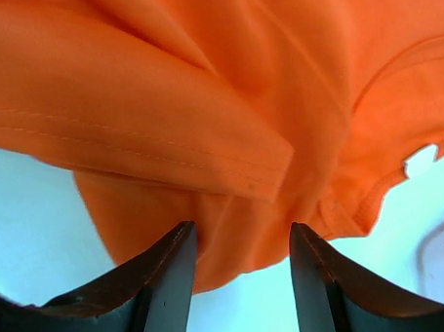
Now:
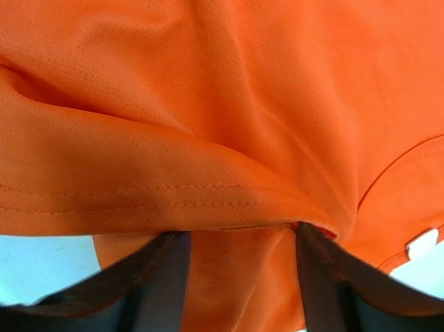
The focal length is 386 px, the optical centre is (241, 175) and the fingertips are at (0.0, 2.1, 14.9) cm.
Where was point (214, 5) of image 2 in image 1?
out of view
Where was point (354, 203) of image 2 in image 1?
[349, 109]
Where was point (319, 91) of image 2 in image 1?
out of view
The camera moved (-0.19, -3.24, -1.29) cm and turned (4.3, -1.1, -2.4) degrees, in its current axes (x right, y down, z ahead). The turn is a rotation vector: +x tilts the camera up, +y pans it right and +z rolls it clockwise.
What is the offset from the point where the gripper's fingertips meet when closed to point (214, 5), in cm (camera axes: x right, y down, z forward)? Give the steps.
Same point in image 1: out of view, so can't triangulate
Estimated depth: about 14.1 cm
Right of the camera = (x - centre x) * depth / focal length = (214 - 241) * 14.1 / 386 = -1.0 cm
Down from the camera = (y - centre y) * depth / focal length = (5 - 175) * 14.1 / 386 = -6.2 cm
From the fingertips = (right, down, depth) - fingertips = (-1.0, -6.2, 14.1) - (0.0, 2.1, 14.9) = (-1.0, -8.3, -0.8) cm
Between the fingers? no
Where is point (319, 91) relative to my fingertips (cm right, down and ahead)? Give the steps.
Same point in image 1: out of view, so can't triangulate
Estimated depth: about 17.5 cm
Right of the camera = (x - centre x) * depth / focal length = (319 - 241) * 17.5 / 386 = 3.5 cm
Down from the camera = (y - centre y) * depth / focal length = (91 - 175) * 17.5 / 386 = -3.8 cm
From the fingertips = (right, down, depth) - fingertips = (3.5, -3.8, 17.5) - (0.0, 2.1, 14.9) = (3.5, -5.9, 2.6) cm
Between the fingers? no
